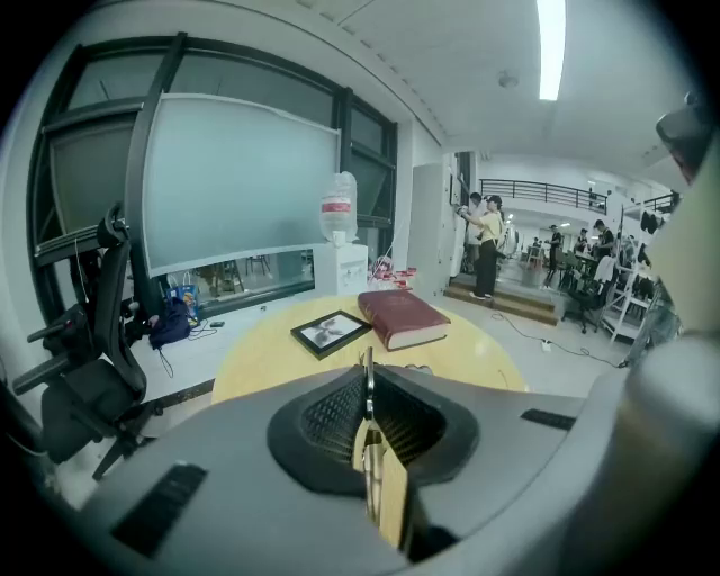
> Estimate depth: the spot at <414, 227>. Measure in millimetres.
about 2091 mm
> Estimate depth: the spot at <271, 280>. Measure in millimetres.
about 1482 mm
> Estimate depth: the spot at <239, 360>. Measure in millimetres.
about 274 mm
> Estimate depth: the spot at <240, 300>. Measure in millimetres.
about 1191 mm
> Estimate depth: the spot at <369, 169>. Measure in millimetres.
about 1847 mm
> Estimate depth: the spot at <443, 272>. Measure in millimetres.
about 2300 mm
